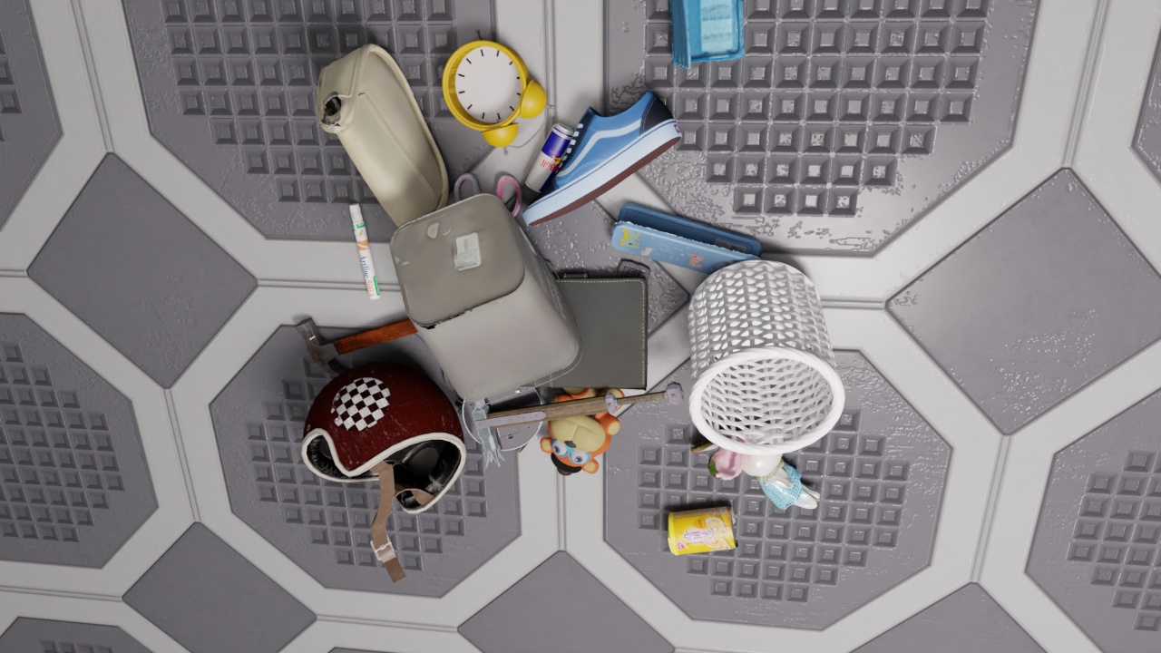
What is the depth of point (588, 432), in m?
1.219
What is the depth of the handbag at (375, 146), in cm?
110.0
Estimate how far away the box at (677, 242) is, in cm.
114.5
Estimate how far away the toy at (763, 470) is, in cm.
124.6
